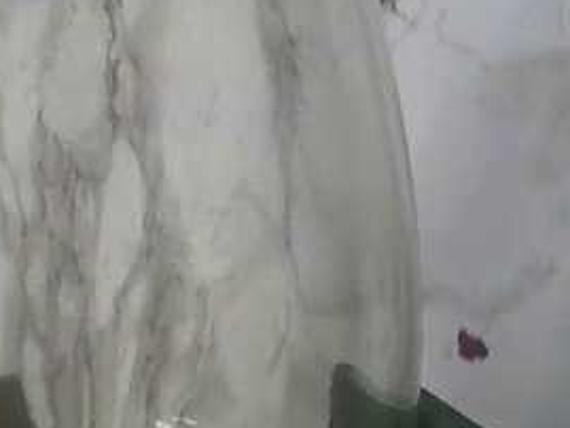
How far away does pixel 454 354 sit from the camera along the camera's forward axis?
0.234 m

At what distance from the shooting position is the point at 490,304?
229mm

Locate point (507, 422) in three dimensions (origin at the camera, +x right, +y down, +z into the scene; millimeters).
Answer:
(57, 55, 224)

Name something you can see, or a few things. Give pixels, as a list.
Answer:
- bottle (83, 284)

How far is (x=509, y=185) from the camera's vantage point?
229 millimetres

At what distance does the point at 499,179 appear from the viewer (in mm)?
231

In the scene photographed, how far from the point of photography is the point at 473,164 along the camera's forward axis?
235 millimetres

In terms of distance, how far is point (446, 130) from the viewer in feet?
0.789

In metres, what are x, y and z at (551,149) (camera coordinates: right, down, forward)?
(0.066, -0.016, 0.223)

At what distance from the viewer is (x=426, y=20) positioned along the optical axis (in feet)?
0.808

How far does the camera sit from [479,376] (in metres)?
0.229
